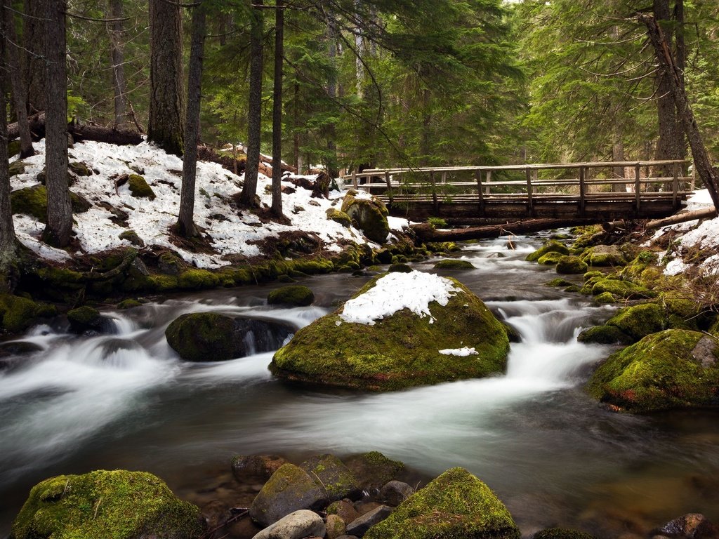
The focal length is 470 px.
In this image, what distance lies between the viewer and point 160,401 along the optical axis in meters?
5.85

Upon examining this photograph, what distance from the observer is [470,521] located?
8.52 feet

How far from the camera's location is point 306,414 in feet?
16.9

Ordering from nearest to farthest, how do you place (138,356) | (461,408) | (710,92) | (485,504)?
1. (485,504)
2. (461,408)
3. (138,356)
4. (710,92)

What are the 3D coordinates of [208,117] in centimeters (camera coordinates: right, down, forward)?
(-818, -825, 2548)

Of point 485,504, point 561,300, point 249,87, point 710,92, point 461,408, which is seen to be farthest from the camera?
point 710,92

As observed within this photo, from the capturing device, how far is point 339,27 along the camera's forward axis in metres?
11.1

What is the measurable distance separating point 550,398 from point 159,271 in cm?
801

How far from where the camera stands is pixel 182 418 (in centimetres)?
533

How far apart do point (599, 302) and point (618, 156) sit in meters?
15.6

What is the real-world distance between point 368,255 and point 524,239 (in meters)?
7.90

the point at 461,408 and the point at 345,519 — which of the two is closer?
the point at 345,519

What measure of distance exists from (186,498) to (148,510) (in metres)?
0.81

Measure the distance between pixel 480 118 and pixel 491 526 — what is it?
811 inches

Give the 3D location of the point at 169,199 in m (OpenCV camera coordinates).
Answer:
(-4.94, -1.82, 12.20)

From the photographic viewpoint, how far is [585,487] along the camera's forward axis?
363cm

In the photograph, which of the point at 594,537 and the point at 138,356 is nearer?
the point at 594,537

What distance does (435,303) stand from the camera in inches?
248

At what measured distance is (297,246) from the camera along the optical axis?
1306cm

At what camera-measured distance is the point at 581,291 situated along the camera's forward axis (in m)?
9.51

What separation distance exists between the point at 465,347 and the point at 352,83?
1297 centimetres

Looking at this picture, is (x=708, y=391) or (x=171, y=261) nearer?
(x=708, y=391)

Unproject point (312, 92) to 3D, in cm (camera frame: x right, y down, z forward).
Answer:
(-160, -597, 1586)
